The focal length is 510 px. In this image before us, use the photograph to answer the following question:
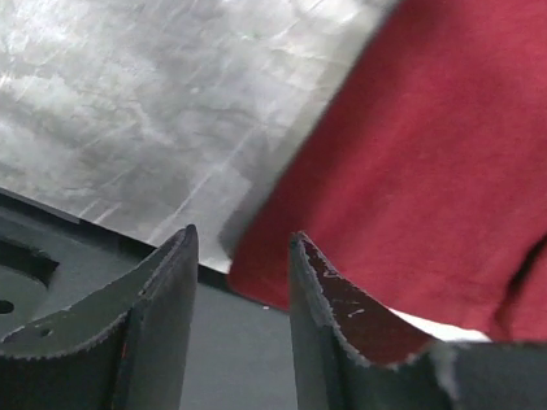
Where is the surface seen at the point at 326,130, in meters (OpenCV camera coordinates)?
(0.015, -0.022, 0.146)

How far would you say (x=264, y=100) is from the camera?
137 mm

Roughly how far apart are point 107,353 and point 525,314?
0.627ft

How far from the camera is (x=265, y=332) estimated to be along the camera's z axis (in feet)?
0.649

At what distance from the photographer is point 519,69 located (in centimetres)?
14.7

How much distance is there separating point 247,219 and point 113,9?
7.5 centimetres

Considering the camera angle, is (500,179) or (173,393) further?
(500,179)

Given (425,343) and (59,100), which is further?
(59,100)

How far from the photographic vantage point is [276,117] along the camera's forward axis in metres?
0.141

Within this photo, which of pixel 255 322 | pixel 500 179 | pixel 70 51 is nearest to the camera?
pixel 70 51

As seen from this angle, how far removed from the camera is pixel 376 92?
140mm

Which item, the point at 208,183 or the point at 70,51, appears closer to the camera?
the point at 70,51

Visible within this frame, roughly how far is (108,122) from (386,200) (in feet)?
0.289

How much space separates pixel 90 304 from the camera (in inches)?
3.52

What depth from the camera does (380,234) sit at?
0.566 ft

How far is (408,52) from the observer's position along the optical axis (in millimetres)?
134

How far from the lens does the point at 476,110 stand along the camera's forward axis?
151 millimetres

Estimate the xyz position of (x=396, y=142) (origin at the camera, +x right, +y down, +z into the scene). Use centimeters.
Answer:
(3.6, -1.9, 15.0)

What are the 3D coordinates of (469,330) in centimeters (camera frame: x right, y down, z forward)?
(8.0, 5.1, 21.1)

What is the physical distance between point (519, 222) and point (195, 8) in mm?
139

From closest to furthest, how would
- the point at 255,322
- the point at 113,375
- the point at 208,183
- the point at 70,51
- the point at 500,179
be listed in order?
the point at 113,375 → the point at 70,51 → the point at 208,183 → the point at 500,179 → the point at 255,322

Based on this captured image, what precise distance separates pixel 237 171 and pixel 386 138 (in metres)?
0.045

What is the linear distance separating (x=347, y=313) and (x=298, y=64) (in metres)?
0.072
